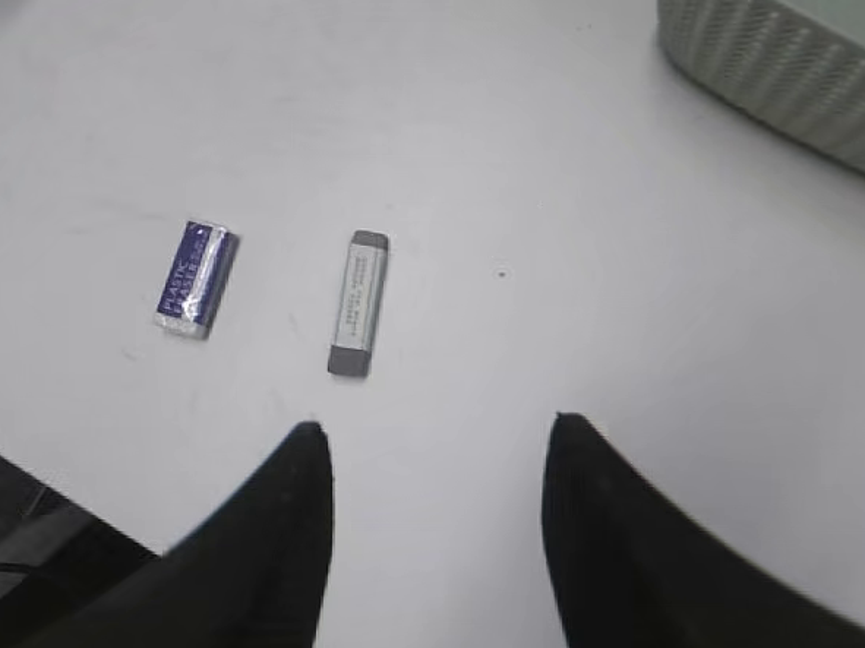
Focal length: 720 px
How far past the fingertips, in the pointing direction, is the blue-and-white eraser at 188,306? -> 18.0 cm
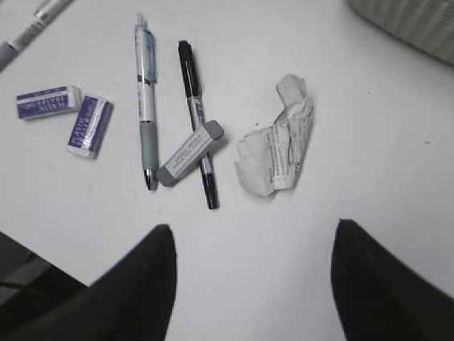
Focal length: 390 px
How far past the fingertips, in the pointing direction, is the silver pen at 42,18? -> 25.6 cm
